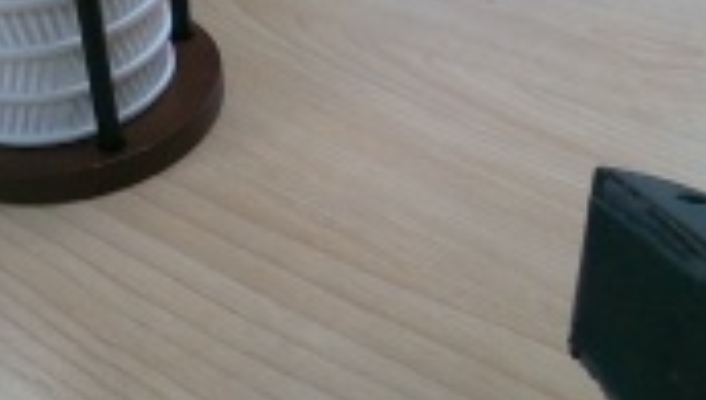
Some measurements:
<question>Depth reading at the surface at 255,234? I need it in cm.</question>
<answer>Looks like 24 cm.</answer>
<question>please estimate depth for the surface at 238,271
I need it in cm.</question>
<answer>Estimated at 23 cm.</answer>
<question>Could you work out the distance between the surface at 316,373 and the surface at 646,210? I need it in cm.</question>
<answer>Around 12 cm, point to point.</answer>
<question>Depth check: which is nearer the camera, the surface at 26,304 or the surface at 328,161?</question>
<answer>Should be the surface at 26,304.</answer>
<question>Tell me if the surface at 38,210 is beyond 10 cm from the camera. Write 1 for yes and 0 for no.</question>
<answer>1</answer>
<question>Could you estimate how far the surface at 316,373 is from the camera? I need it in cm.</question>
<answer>Approximately 21 cm.</answer>
